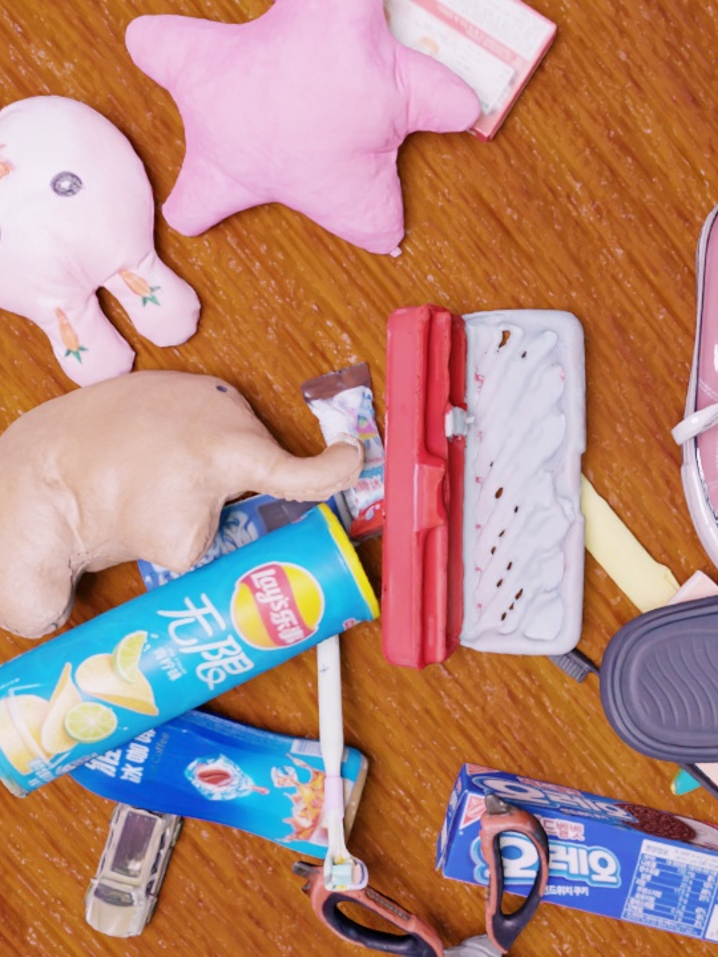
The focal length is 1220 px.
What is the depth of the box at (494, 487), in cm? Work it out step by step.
Opposite edges: (487, 311), (483, 651)
True size ≈ 18.9 cm
Size in pixels = √((487 - 483)² + (651 - 311)²) = 340 px
Depth = focal length · true size / size in pixels = 1220 · 18.9 / 340 = 67.8 cm
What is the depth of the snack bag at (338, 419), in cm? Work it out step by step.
Opposite edges: (325, 373), (378, 533)
True size ≈ 9.9 cm
Size in pixels = √((378 - 325)² + (533 - 373)²) = 169 px
Depth = focal length · true size / size in pixels = 1220 · 9.9 / 169 = 71.5 cm
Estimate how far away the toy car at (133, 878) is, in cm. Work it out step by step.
Opposite edges: (149, 811), (109, 935)
True size ≈ 7.7 cm
Size in pixels = √((149 - 109)² + (935 - 811)²) = 130 px
Depth = focal length · true size / size in pixels = 1220 · 7.7 / 130 = 72.3 cm
